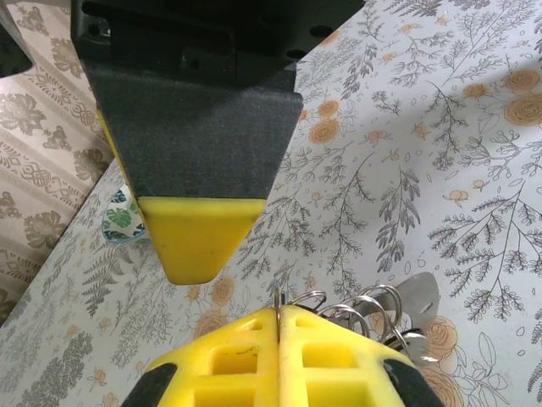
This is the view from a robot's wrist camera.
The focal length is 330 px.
Q: is the surface at x=387, y=133 nearer to camera compared to the surface at x=360, y=339
Options: No | Yes
A: No
Q: How far is the surface at x=491, y=122 from me, looking through this camera?
Options: 304 mm | 143 mm
A: 304 mm
Q: Which has the larger depth value, the surface at x=473, y=331 or the surface at x=127, y=104?
Options: the surface at x=127, y=104 | the surface at x=473, y=331
A: the surface at x=473, y=331
Q: need distance the surface at x=387, y=133 to the surface at x=360, y=339
Options: 320 mm | 494 mm | 763 mm
A: 320 mm
Q: Depth estimate for the surface at x=49, y=302, please.
Options: 265 mm | 475 mm | 850 mm | 148 mm
A: 475 mm
Q: What's the distance to the surface at x=75, y=332 from the camera position?
Options: 1766 mm | 852 mm | 411 mm
A: 411 mm
Q: I want to know how far the surface at x=473, y=331 is from the surface at x=491, y=122.
Options: 364 mm | 103 mm | 194 mm | 683 mm
A: 194 mm
